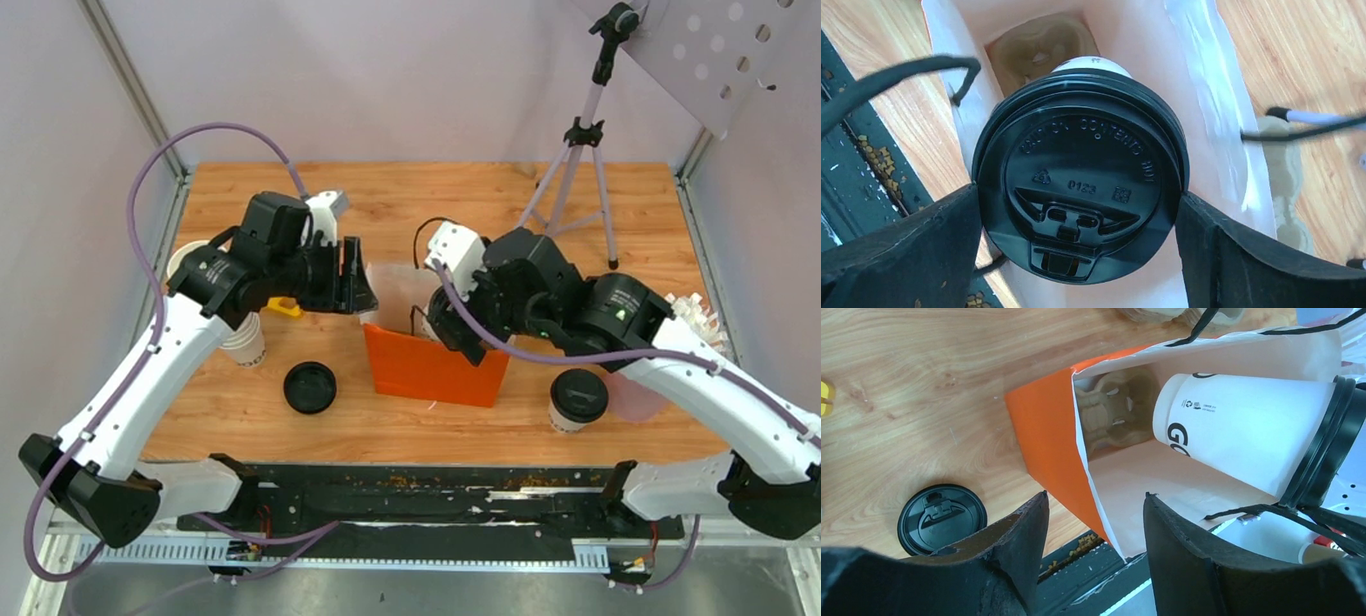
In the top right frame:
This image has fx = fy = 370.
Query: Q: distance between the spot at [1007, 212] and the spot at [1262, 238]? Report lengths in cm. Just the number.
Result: 8.8
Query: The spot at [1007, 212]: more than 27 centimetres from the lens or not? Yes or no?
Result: no
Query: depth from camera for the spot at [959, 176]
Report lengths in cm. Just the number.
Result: 40.4
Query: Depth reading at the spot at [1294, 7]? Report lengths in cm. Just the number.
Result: 48.2
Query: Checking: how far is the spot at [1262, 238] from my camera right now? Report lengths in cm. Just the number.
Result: 9.2
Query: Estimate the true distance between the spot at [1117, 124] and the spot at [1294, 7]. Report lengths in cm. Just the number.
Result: 47.5
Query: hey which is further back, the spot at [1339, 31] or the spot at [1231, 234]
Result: spot at [1339, 31]
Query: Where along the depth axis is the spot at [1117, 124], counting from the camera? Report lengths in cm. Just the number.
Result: 12.5
